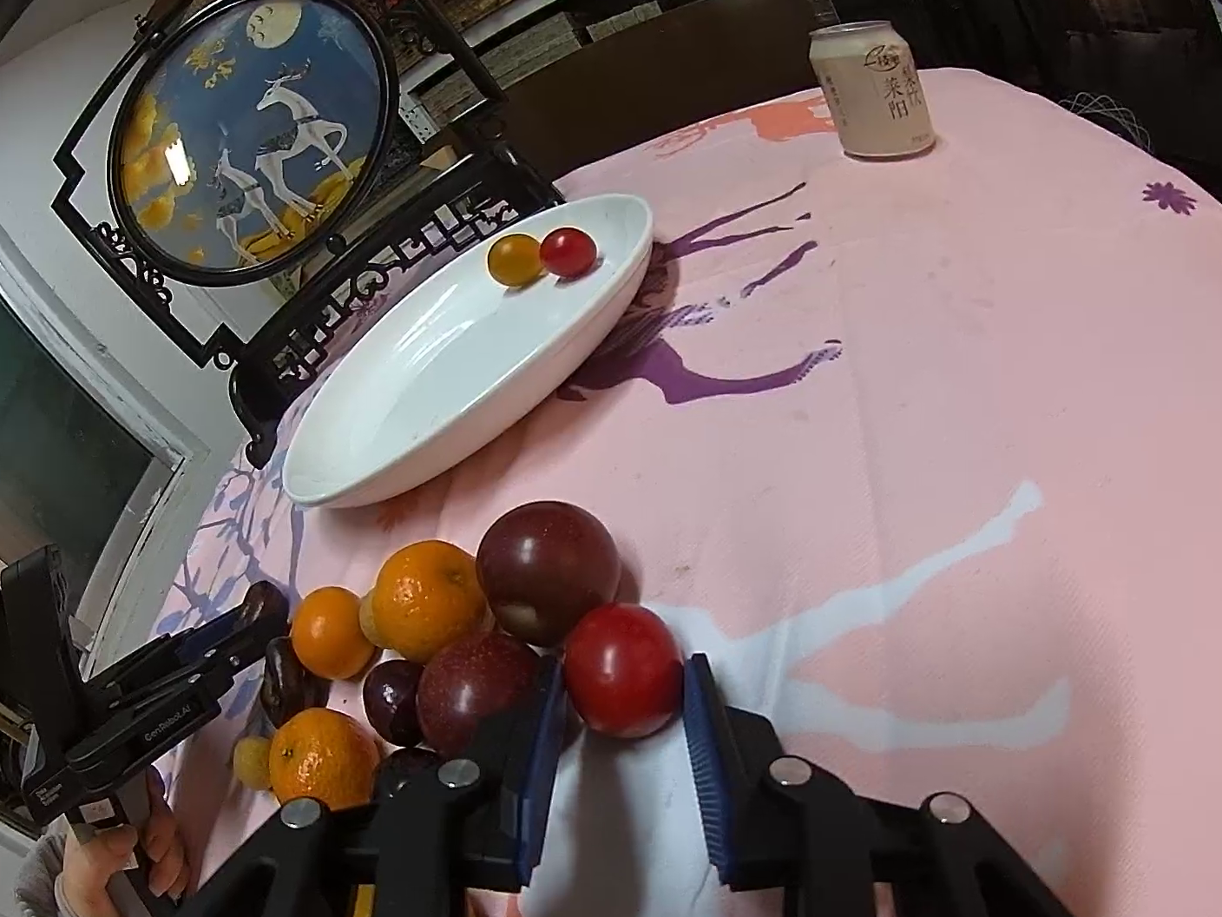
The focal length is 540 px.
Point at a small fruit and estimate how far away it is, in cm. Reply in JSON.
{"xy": [331, 645], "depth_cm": 17.7}
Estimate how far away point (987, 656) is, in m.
0.10
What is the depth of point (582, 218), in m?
0.30
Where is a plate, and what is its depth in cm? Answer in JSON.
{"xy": [466, 355], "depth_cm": 29.4}
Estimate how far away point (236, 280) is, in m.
0.37
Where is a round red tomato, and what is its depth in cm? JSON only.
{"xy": [620, 653], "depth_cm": 11.5}
